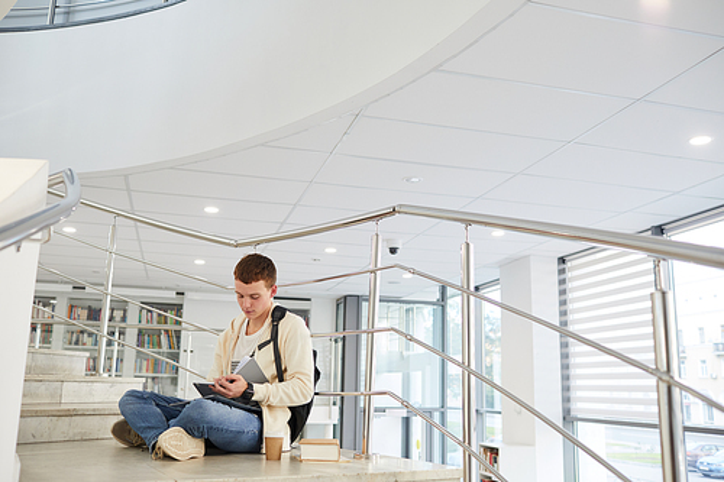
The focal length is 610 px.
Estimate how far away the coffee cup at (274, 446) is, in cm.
191.1
